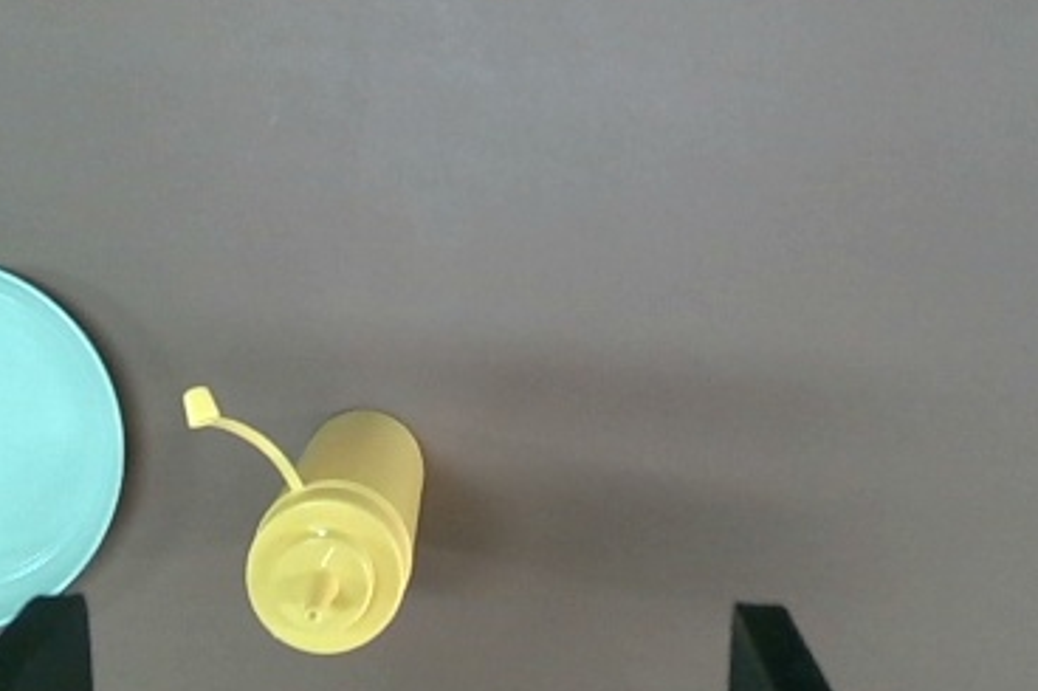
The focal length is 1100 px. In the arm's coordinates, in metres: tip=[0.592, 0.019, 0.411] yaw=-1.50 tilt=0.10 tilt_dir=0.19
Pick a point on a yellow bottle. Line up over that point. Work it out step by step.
Yellow bottle: pixel (331, 551)
Going straight down, the gripper lands at: (474, 333)
Offset right in the image ~ -0.052 m
Offset up in the image ~ -0.064 m
Image right, in the arm's axes = (cos(yaw), sin(yaw)) = (cos(-1.50), sin(-1.50)) = (0.071, -0.997)
Image up, in the arm's axes = (-sin(yaw), cos(yaw)) = (0.997, 0.071)
Move = offset right * image right + offset up * image up = -0.052 * (0.071, -0.997) + (-0.064) * (0.997, 0.071) = (-0.068, 0.047) m
New position = tip + move = (0.592, 0.019) + (-0.068, 0.047) = (0.524, 0.066) m
Length of the move = sqrt((-0.068)**2 + 0.047**2) = 0.083 m
Already lined up (within 0.02 m)? 0.083 >= 0.02, so no
